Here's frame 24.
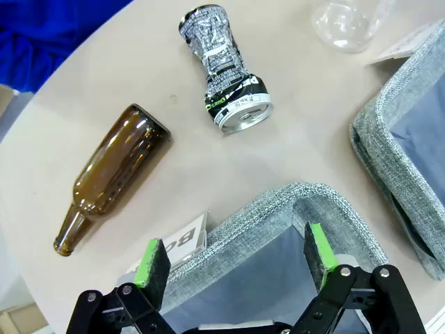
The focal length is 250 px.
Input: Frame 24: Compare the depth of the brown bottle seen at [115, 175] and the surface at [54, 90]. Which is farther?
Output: The surface at [54, 90]
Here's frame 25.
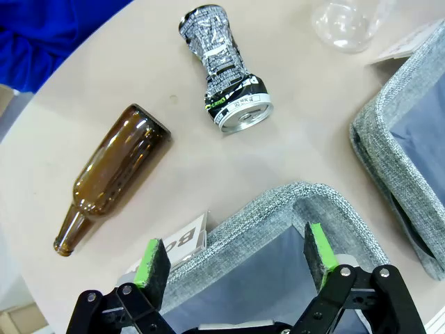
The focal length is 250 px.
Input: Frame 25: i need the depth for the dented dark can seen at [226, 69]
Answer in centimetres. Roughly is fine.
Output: 22 cm
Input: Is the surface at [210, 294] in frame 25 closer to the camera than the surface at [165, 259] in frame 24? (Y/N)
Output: N
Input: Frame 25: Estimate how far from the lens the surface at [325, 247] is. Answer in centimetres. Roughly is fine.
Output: 11 cm
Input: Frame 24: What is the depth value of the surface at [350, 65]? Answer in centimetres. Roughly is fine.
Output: 24 cm
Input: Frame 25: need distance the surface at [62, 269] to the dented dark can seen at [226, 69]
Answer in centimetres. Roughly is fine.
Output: 32 cm
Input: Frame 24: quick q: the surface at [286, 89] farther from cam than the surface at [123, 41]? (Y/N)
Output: N
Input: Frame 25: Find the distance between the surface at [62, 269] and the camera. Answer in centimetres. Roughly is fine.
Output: 28 cm
